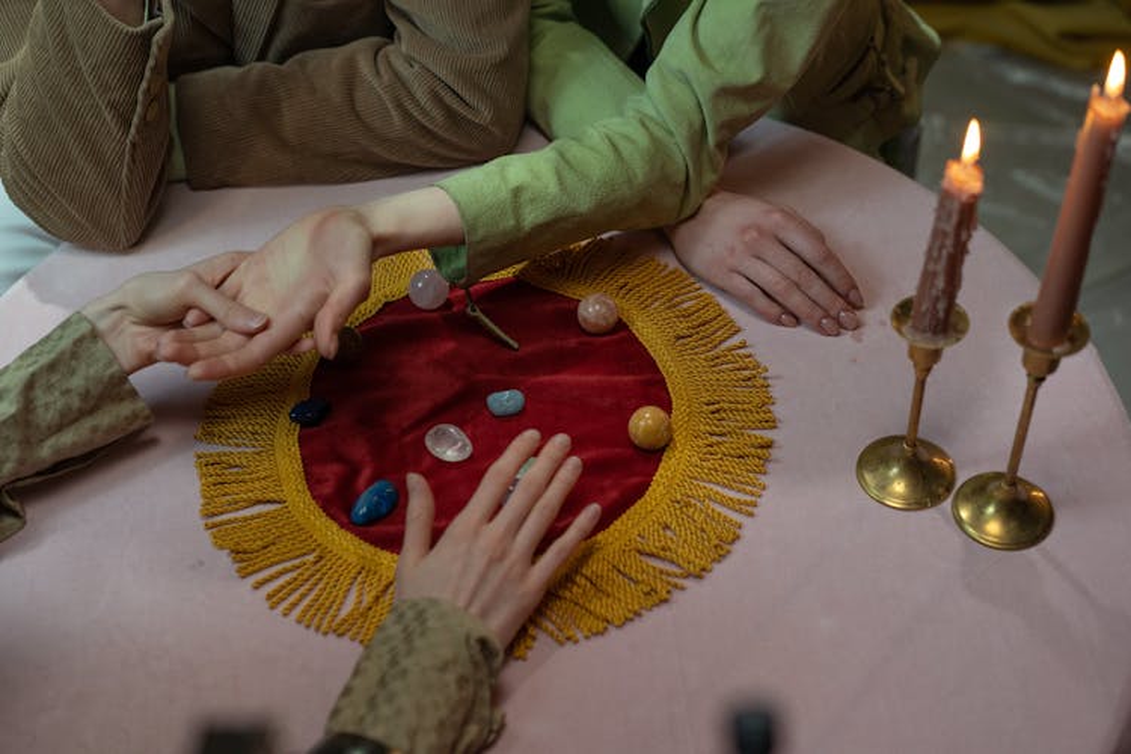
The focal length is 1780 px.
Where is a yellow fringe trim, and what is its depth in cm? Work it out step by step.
Pixel: (603, 563)
Endpoints: (205, 522), (771, 418)
Apparent size = √((771 - 205)² + (522 - 418)²) = 575 px
Real size ≈ 41.4 cm
Depth = focal length · real size / apparent size = 1780 · 41.4 / 575 = 128.2 cm
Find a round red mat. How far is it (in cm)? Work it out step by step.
Pixel: (456, 394)
Endpoints: (299, 433), (661, 379)
Apparent size = √((661 - 299)² + (433 - 379)²) = 366 px
Real size ≈ 27.8 cm
Depth = focal length · real size / apparent size = 1780 · 27.8 / 366 = 135.2 cm
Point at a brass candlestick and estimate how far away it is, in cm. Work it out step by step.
Pixel: (1012, 493)
Endpoints: (994, 548), (1075, 312)
Apparent size = √((1075 - 994)² + (548 - 312)²) = 250 px
Real size ≈ 17.2 cm
Depth = focal length · real size / apparent size = 1780 · 17.2 / 250 = 122.5 cm
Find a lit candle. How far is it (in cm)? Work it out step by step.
Pixel: (949, 239)
Endpoints: (926, 334), (976, 119)
Apparent size = √((976 - 926)² + (334 - 119)²) = 221 px
Real size ≈ 13.7 cm
Depth = focal length · real size / apparent size = 1780 · 13.7 / 221 = 110.3 cm
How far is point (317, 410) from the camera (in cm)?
134.1
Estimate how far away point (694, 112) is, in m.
1.480
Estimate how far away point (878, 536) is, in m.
1.235
